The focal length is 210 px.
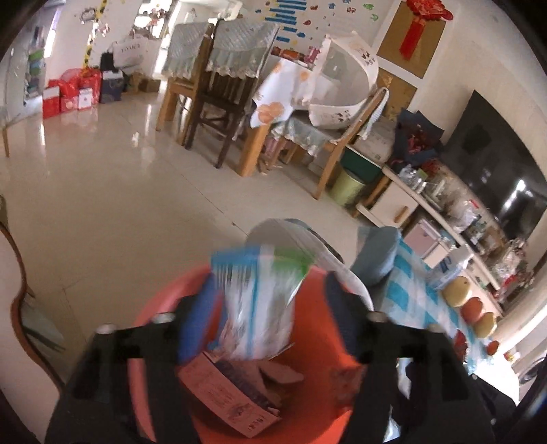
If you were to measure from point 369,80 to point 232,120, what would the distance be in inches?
32.66

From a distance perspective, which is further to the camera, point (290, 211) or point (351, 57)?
point (290, 211)

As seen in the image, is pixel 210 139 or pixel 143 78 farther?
pixel 143 78

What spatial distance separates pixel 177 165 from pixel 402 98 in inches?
66.68

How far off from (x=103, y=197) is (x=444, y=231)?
212.7 cm

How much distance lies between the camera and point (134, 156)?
3.609ft

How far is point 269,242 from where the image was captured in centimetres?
33.3

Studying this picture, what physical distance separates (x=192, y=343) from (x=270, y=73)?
112.0 centimetres

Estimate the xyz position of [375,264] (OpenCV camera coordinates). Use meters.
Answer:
(0.207, 0.082, 0.369)

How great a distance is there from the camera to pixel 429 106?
3.443 feet

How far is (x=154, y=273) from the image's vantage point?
0.67 m

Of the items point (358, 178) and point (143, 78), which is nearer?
point (358, 178)

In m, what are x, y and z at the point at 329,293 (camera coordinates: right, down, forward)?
(0.031, 0.037, 0.102)

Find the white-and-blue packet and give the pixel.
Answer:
[259, 300]

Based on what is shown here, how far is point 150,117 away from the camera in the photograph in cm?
162.3

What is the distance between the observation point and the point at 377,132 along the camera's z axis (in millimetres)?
1281

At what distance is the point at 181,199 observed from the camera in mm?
981

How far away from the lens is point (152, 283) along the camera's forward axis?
0.64 metres
